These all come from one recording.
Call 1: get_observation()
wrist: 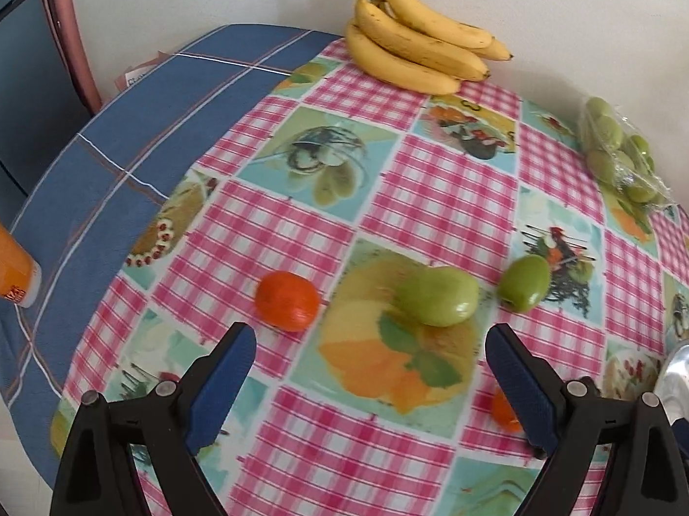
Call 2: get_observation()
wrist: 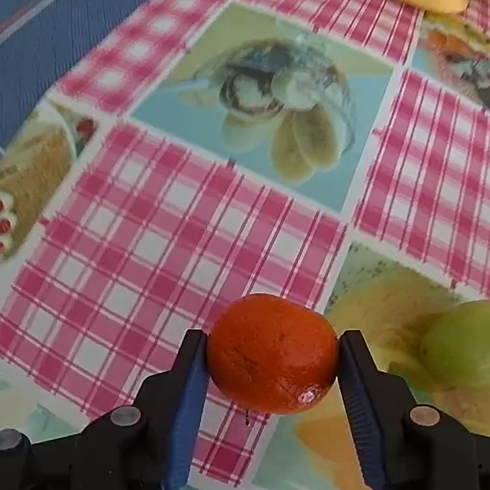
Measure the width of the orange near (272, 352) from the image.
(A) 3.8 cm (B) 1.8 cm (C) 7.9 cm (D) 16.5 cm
A
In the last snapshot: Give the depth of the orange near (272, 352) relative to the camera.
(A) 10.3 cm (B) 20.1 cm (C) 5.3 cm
A
